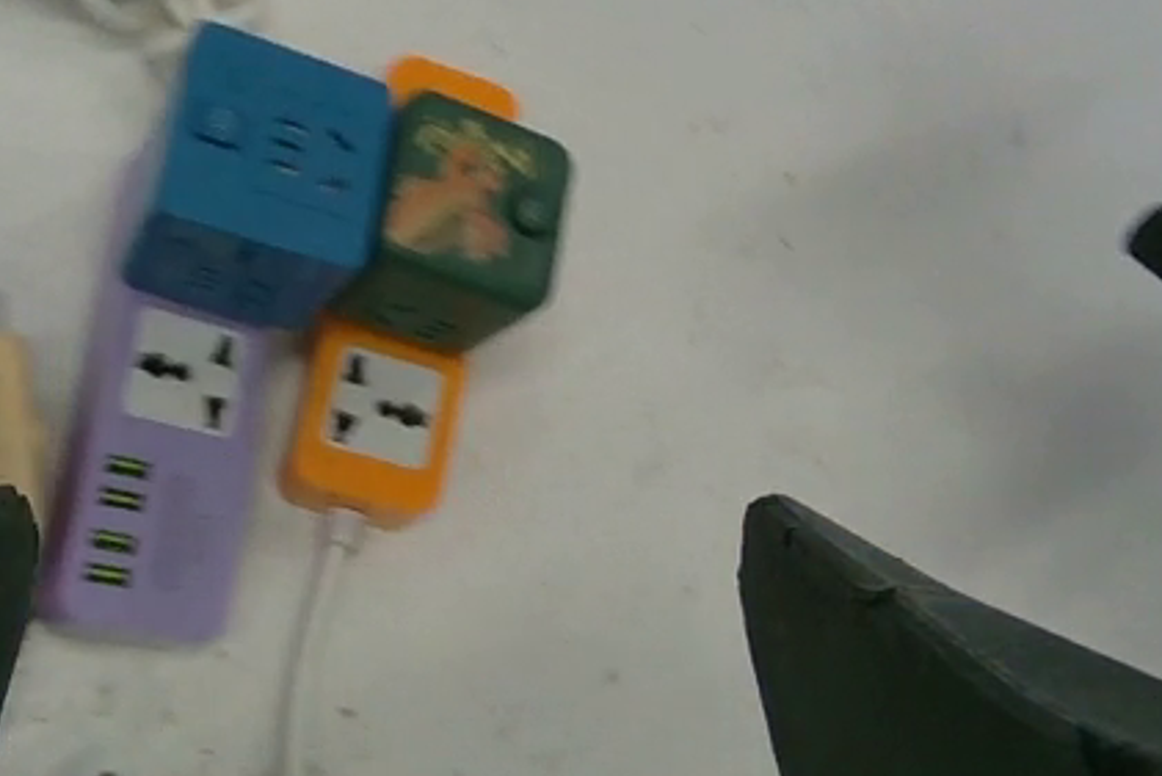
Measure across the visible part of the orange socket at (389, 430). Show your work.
Physical size ≈ 4.9 cm
Edge pixels: (302, 409), (450, 445)
Size in the image = √((450 − 302)² + (445 − 409)²) = 152 px
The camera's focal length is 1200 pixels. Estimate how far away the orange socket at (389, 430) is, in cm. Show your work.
Depth = focal length × physical size ÷ size in the image = 1200 × 4.9 ÷ 152 = 38.7 cm
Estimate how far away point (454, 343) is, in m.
0.38
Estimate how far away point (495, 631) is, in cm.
40.4
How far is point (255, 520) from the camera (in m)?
0.39
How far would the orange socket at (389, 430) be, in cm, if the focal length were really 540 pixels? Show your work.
Depth = focal length × physical size ÷ size in the image = 540 × 4.9 ÷ 152 = 17.4 cm
